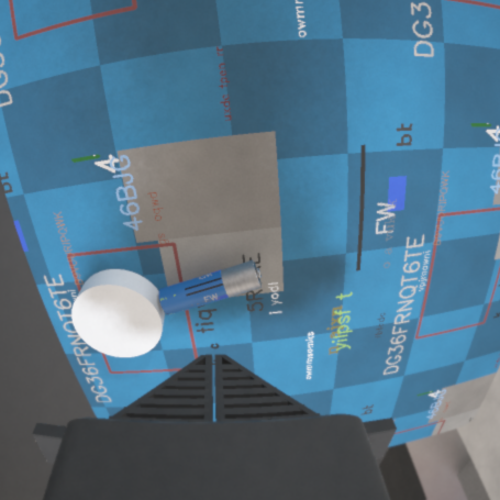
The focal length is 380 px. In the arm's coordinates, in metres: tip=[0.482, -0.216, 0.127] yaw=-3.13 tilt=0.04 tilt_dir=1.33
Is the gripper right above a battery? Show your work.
Battery: at (210, 288)
Where the gripper would land: (213, 292)
Offset right in the image ≈ -0.001 m
Offset up in the image ≈ 0.012 m
Image right, in the arm's axes = (cos(yaw), sin(yaw)) = (cos(-3.13), sin(-3.13)) = (-1.000, -0.012)
Image up, in the arm's axes = (-sin(yaw), cos(yaw)) = (0.012, -1.000)
Move = offset right * image right + offset up * image up = -0.001 * (-1.000, -0.012) + 0.012 * (0.012, -1.000) = (0.001, -0.012) m
New position = tip + move = (0.482, -0.216) + (0.001, -0.012) = (0.483, -0.228) m
Length of the move = sqrt(0.001^2 + (-0.012)^2) = 0.012 m
Lined up (within 0.02 m)? 0.012 < 0.02, so yes
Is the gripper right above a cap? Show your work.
Cap: at (119, 313)
Where the gripper would land: (213, 292)
Offset right in the image ≈ -0.048 m
Offset up in the image ≈ -0.002 m
Image right, in the arm's axes = (cos(yaw), sin(yaw)) = (cos(-3.13), sin(-3.13)) = (-1.000, -0.012)
Image up, in the arm's axes = (-sin(yaw), cos(yaw)) = (0.012, -1.000)
Move = offset right * image right + offset up * image up = -0.048 * (-1.000, -0.012) + (-0.002) * (0.012, -1.000) = (0.048, 0.003) m
New position = tip + move = (0.482, -0.216) + (0.048, 0.003) = (0.530, -0.213) m
Length of the move = sqrt(0.048^2 + 0.003^2) = 0.048 m
Lined up (within 0.02 m)? 0.048 >= 0.02, so no
